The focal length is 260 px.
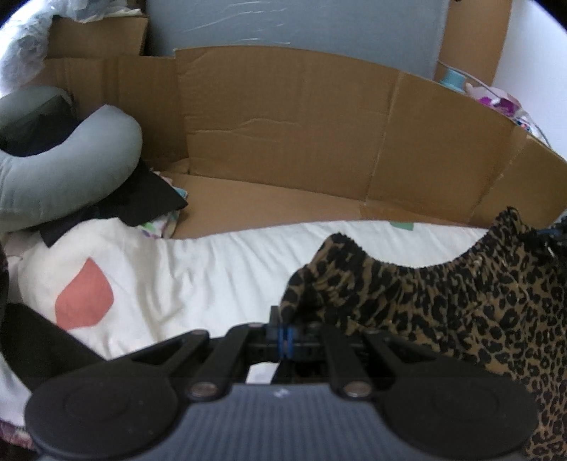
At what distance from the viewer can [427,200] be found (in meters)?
0.357

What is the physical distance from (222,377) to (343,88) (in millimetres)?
307

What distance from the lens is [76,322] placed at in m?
0.163

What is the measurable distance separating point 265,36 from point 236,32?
3.6 centimetres

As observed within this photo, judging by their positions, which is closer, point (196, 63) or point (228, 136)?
point (196, 63)

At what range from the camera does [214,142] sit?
0.323m

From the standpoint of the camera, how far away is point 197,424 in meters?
0.045

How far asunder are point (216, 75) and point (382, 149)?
0.230 meters

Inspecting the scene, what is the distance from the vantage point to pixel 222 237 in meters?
0.286

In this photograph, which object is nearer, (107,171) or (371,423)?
(371,423)

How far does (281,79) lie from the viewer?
0.835 ft

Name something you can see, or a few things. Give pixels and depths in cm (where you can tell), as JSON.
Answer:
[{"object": "grey neck pillow", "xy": [63, 170], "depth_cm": 19.3}, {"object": "brown cardboard wall", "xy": [318, 134], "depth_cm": 30.7}, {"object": "leopard-print garment", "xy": [460, 305]}, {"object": "white bed sheet", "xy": [198, 269], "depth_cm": 25.6}, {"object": "black cloth", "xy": [149, 199], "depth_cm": 29.5}]

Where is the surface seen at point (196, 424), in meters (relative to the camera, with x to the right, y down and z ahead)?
(-0.018, 0.039, 0.045)

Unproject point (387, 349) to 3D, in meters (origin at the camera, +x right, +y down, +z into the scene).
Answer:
(0.034, 0.033, 0.074)

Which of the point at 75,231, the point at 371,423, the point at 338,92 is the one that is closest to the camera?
the point at 371,423

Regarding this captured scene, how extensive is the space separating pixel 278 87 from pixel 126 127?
197 millimetres

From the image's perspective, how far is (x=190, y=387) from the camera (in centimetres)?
5.8

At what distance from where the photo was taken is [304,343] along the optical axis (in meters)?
0.092
